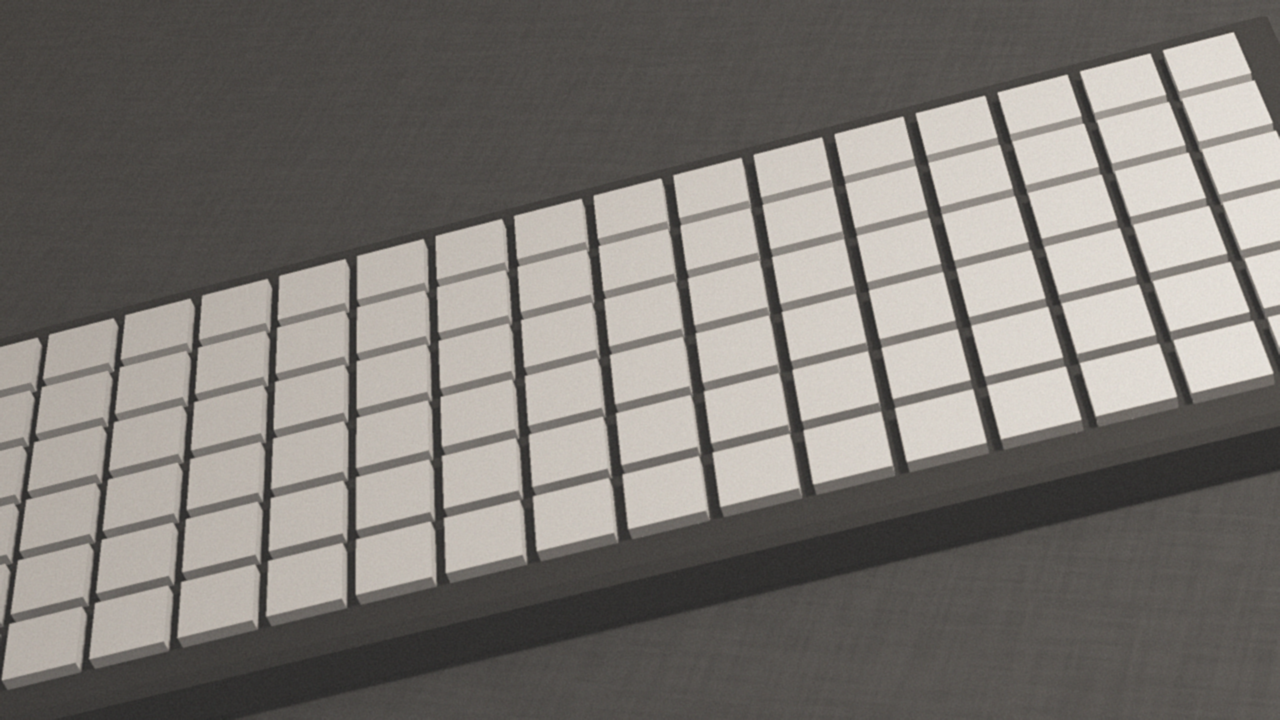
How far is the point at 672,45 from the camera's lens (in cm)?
70.4

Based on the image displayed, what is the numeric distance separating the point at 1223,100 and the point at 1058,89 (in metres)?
0.038

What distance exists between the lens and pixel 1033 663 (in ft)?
1.712

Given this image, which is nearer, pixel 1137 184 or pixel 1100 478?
pixel 1100 478

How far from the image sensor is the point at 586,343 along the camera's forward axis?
0.598 metres

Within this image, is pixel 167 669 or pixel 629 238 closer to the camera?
pixel 167 669

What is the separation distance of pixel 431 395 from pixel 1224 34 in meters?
0.197

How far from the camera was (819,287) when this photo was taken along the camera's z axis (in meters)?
0.592

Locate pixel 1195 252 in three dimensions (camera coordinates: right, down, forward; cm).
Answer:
(11.4, -2.2, 57.0)

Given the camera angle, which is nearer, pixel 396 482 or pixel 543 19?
pixel 396 482

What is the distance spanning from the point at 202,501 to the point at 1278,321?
228 millimetres

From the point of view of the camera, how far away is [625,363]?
1.935 ft

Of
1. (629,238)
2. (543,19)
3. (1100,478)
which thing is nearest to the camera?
(1100,478)

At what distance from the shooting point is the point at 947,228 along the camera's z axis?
59.6 cm

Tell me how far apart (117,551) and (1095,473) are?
0.206 metres

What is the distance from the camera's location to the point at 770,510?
550 millimetres

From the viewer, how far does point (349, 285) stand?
640 millimetres

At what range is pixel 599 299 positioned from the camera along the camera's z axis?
2.011ft

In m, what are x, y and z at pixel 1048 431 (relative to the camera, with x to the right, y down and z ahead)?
(0.080, 0.014, 0.544)

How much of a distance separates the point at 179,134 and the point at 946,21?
0.673ft

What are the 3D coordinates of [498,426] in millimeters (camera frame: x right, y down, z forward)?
(-30, 14, 585)

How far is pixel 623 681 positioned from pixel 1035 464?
91 millimetres

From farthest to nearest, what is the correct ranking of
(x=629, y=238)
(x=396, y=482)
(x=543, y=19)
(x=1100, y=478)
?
1. (x=543, y=19)
2. (x=629, y=238)
3. (x=396, y=482)
4. (x=1100, y=478)
